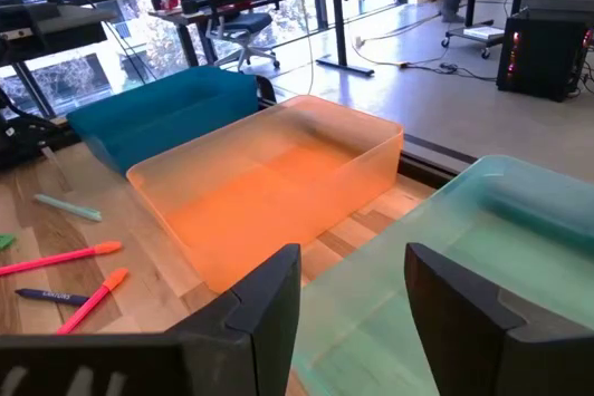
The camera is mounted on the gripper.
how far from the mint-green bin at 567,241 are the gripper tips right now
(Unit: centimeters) Roughly 28.7 cm
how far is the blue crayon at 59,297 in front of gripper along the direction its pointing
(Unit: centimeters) Roughly 18.5 cm
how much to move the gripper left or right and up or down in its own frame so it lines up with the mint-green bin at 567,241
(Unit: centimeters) Right by 20.2 cm; down by 9.1 cm
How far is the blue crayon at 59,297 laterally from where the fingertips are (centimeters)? Left by 25.8 cm
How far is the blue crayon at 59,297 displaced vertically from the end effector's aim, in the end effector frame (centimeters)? Down by 15.2 cm
